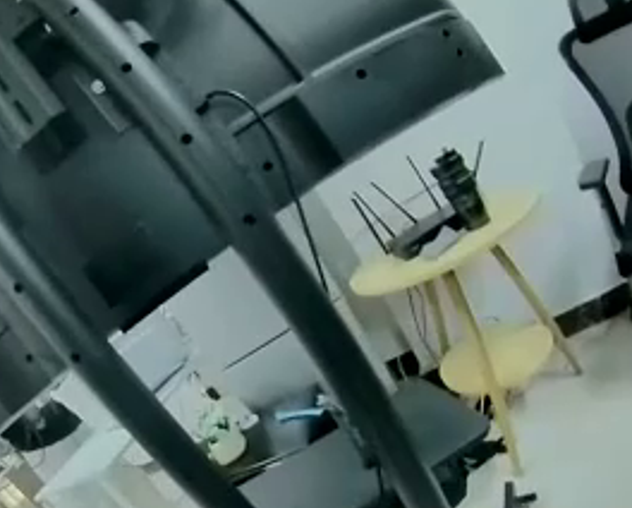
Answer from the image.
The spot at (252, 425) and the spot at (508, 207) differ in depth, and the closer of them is the spot at (508, 207).
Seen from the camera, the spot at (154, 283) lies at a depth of 405 millimetres.
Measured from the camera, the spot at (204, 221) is 418 millimetres away.
